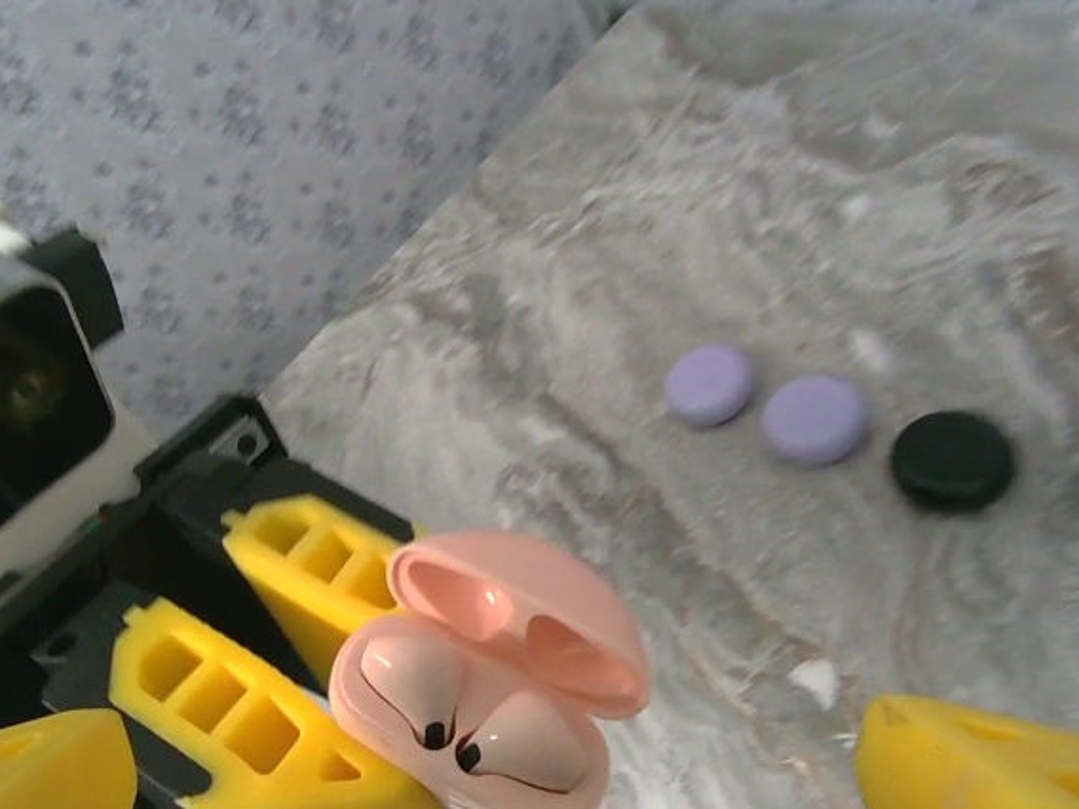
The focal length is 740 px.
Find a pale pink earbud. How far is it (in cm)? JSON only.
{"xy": [413, 673], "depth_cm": 11.7}
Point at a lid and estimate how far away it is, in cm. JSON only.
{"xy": [506, 589], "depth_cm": 11.9}
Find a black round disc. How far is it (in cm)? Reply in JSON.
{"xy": [952, 460], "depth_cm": 32.2}
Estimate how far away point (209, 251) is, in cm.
67.3
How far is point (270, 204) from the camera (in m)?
0.69
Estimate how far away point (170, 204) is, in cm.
63.7
